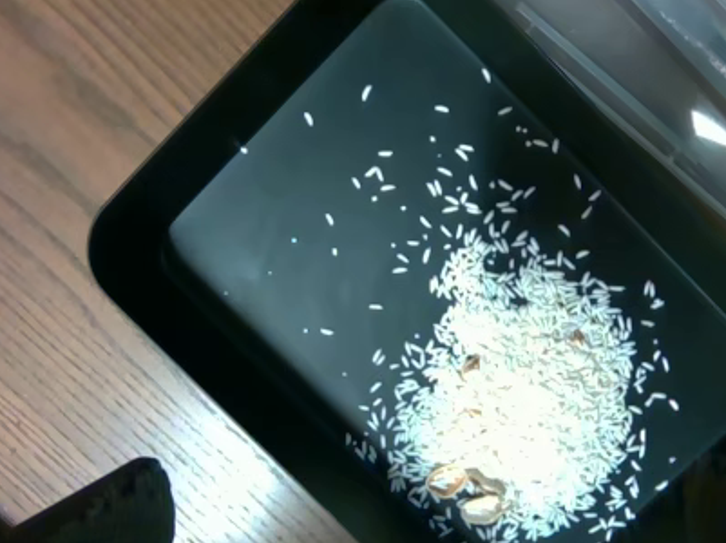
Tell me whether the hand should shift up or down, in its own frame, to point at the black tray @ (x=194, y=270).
down
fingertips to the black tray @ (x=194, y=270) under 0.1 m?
no
